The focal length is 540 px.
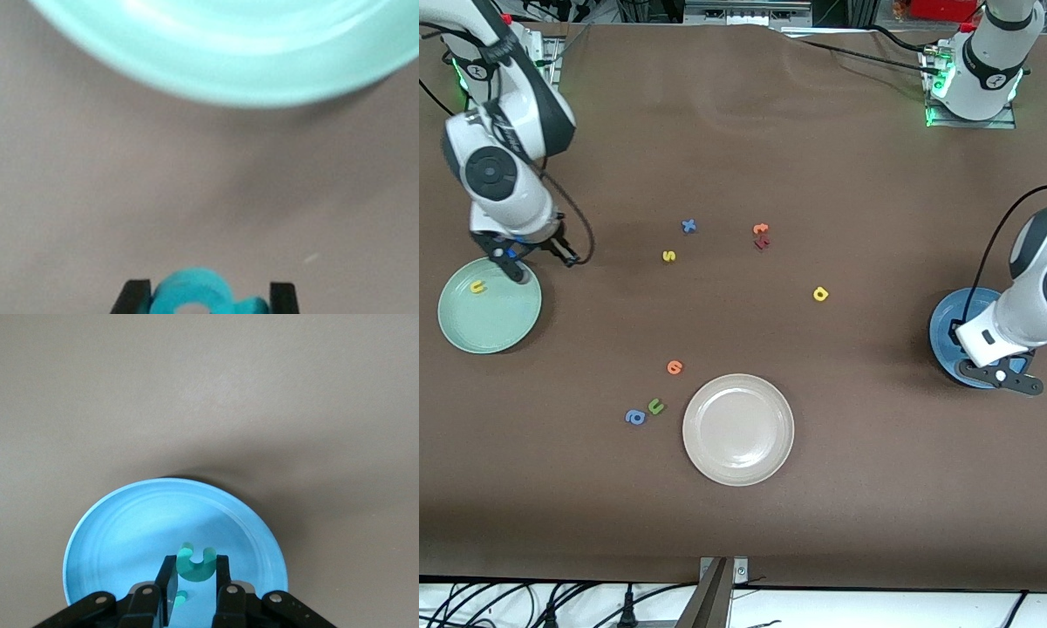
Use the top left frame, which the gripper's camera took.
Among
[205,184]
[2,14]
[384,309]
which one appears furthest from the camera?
[384,309]

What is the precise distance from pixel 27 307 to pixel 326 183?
13.0 centimetres

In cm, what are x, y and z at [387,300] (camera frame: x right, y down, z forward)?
(7.9, 6.4, 23.9)

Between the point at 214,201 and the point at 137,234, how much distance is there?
0.033 m

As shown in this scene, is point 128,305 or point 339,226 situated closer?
point 128,305

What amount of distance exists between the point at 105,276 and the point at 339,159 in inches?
4.19

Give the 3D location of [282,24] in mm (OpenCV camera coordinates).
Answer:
(28, -50, 198)

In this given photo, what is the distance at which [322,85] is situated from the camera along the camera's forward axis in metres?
0.183

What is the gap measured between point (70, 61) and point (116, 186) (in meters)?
0.051

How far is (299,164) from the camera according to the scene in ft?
0.719

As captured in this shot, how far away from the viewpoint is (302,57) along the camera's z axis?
194mm

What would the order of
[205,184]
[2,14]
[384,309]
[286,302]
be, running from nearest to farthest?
1. [286,302]
2. [2,14]
3. [205,184]
4. [384,309]

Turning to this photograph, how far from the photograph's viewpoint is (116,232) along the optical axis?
221 mm

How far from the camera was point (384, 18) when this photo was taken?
195 mm

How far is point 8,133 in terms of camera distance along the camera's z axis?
20.7 centimetres

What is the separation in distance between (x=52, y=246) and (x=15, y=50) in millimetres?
77

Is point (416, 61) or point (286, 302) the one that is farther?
point (416, 61)

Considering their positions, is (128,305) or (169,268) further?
(169,268)

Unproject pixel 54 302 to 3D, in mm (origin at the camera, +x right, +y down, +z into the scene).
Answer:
(-62, 58, 226)

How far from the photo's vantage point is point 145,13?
7.54 inches

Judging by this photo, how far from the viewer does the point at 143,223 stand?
22.1 centimetres

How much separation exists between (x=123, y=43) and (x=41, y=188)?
0.070 metres

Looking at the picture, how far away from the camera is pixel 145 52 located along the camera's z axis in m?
0.181
